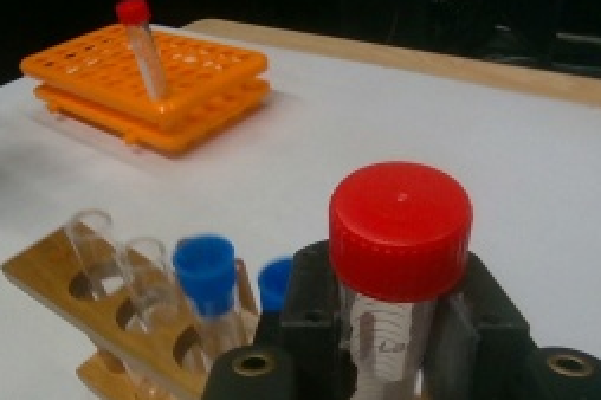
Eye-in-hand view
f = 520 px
For the blue cap at <204, 252>, the width is 1.4 cm.
The red screw cap at <131, 8> and the blue cap at <204, 252> are 29.3 cm apart.
The actual length of the blue cap at <204, 252> is close to 2.1 cm.
Seen from the camera, the red screw cap at <131, 8> lies at a depth of 35.3 cm.
In camera coordinates, the blue cap at <204, 252> has a depth of 13.9 cm.
